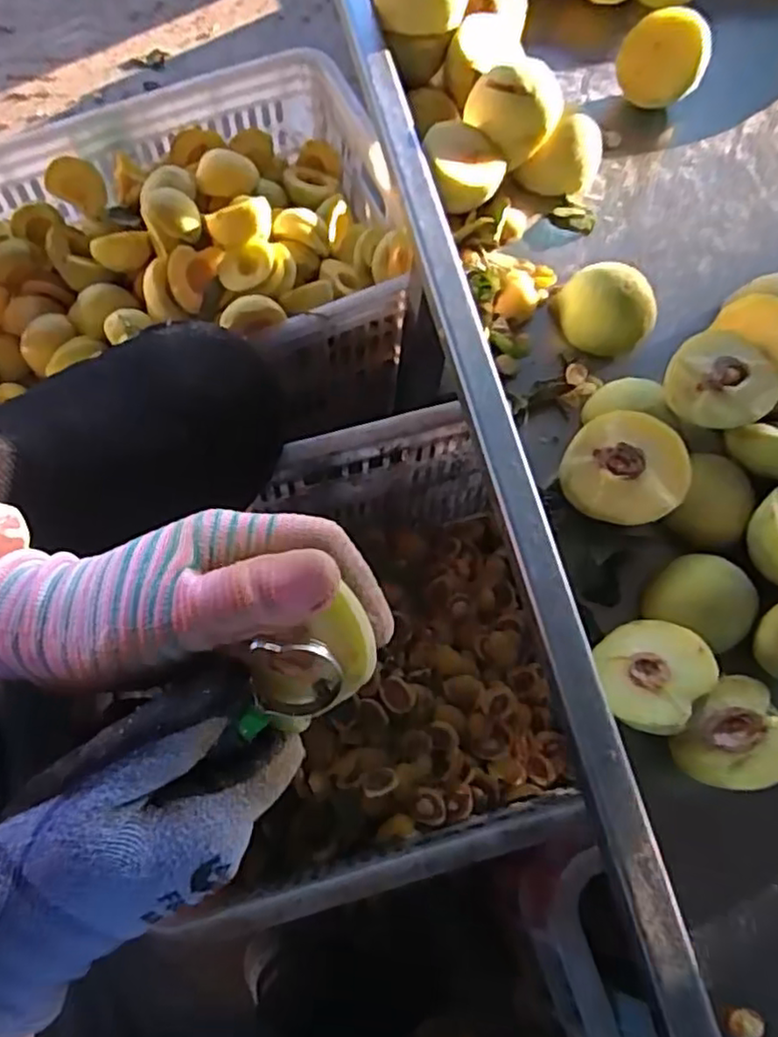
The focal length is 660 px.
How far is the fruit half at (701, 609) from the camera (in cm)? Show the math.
Endpoints: (650, 582), (749, 634)
Physical size ≈ 6.4 cm
Size in the image = √((749 - 650)² + (634 - 582)²) = 112 px
Depth = focal length × physical size / size in the image = 660 × 6.4 / 112 = 37.7 cm
